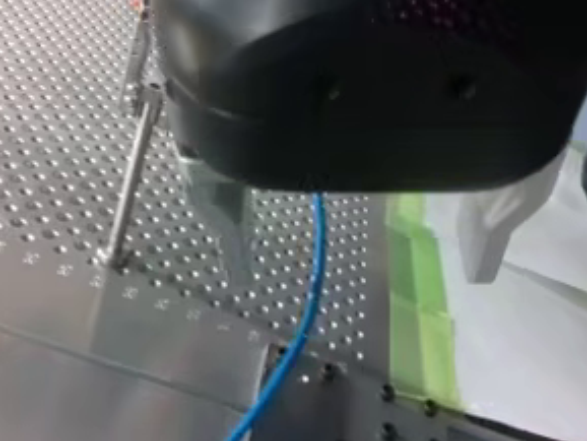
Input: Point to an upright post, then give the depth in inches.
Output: column 131, row 175, 14.1 inches
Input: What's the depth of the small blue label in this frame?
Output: No small blue label in view.
